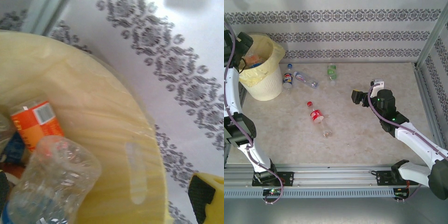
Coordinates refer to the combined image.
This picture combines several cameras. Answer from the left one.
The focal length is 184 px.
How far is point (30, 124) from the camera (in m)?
0.26
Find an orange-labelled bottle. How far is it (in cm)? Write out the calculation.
Pixel: (36, 124)
Edges: (18, 131), (54, 113)
Size in pixels = sqrt((54 - 18)**2 + (131 - 113)**2) = 40 px
Actual size ~ 5.6 cm
Distance from the camera = focal length * actual size / size in pixels = 184 * 5.6 / 40 = 25.8 cm
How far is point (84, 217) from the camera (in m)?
0.28
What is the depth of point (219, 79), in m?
0.28
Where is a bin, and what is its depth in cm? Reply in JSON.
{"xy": [104, 116], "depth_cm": 28.0}
